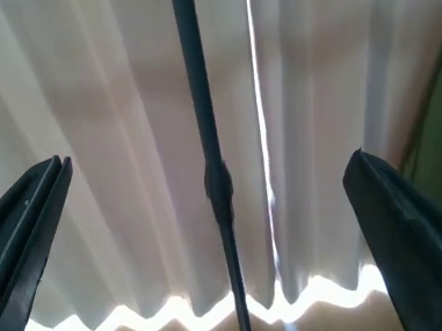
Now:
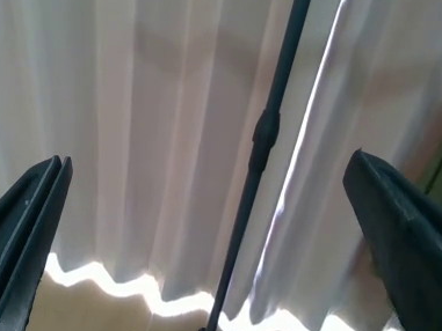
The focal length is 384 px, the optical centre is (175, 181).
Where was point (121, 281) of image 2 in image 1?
[150, 315]
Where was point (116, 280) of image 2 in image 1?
[145, 316]
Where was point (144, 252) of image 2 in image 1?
[160, 280]
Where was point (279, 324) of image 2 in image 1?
[316, 294]
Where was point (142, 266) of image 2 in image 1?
[164, 293]
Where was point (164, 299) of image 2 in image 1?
[197, 314]
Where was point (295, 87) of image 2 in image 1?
[235, 84]
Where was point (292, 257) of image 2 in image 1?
[303, 235]
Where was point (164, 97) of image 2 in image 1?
[108, 143]
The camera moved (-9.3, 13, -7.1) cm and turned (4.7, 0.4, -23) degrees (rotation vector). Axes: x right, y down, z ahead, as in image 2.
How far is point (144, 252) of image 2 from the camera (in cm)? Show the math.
Same point in image 1: (160, 280)
Lens distortion: small
Without the rotation = (160, 280) rotated by (-4.7, -0.4, 23) degrees = (112, 299)
Shift in y = 299 - 252 = 47 px
Pixels from centre = 299 - 181 = 118 px
Depth = (focal length × move down - pixels from centre × move ahead) / shift = (384 × 13 - 118 × (-7.1)) / 47 = (4992 - (-837.8)) / 47 = 5829.8 / 47 = 124.0 cm
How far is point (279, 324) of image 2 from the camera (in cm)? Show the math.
Same point in image 1: (316, 294)
Lens distortion: small
Without the rotation = (316, 294) rotated by (-4.7, -0.4, 23) degrees = (254, 376)
Shift in y = 376 - 324 = 52 px
Pixels from centre = 376 - 181 = 195 px
Depth = (focal length × move down - pixels from centre × move ahead) / shift = (384 × 13 - 195 × (-7.1)) / 52 = (4992 - (-1384.5)) / 52 = 6376.5 / 52 = 122.6 cm
